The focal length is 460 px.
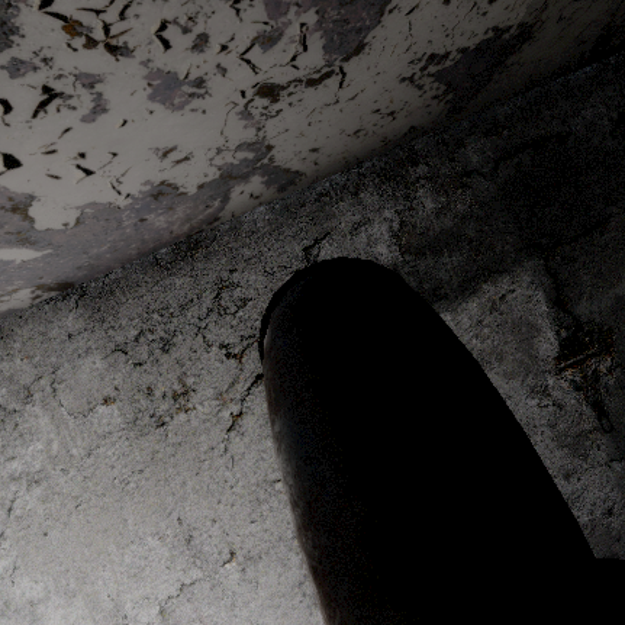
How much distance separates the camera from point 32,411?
17.7ft

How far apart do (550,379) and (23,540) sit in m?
6.03

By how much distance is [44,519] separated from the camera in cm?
531

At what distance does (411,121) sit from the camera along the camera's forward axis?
4655 mm

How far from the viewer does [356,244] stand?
206 inches

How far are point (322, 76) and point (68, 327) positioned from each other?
12.9 feet

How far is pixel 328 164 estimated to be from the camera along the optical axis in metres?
4.91

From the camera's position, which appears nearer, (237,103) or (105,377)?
(237,103)

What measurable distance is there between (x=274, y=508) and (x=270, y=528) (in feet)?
0.73

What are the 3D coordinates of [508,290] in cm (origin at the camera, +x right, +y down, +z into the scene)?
(224, -25, 510)

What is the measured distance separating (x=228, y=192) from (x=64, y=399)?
2.95 metres

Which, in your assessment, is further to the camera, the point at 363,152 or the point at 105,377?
the point at 105,377

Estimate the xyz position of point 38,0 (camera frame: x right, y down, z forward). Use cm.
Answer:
(-108, -124, 195)

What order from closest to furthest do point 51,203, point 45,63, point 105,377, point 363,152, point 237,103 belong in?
point 45,63 < point 237,103 < point 51,203 < point 363,152 < point 105,377

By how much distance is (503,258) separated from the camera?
202 inches

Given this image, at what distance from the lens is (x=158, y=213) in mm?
4415

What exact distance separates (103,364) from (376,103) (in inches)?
156

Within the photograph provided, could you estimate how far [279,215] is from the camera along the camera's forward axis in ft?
17.4

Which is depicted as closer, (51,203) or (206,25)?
(206,25)

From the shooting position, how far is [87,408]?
534 centimetres

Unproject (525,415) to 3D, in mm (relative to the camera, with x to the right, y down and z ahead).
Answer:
(2408, 1155, 5020)

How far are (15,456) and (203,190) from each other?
3.63 meters

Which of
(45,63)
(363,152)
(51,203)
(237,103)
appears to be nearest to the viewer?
(45,63)
